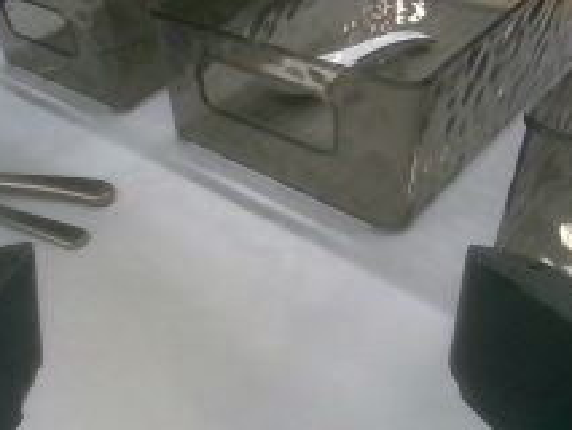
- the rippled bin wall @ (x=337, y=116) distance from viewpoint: 257 mm
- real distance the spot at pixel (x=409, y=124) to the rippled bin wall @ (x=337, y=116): 32 mm
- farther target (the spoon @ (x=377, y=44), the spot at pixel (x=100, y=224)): The spoon @ (x=377, y=44)
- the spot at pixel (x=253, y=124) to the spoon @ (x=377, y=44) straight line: 134 mm
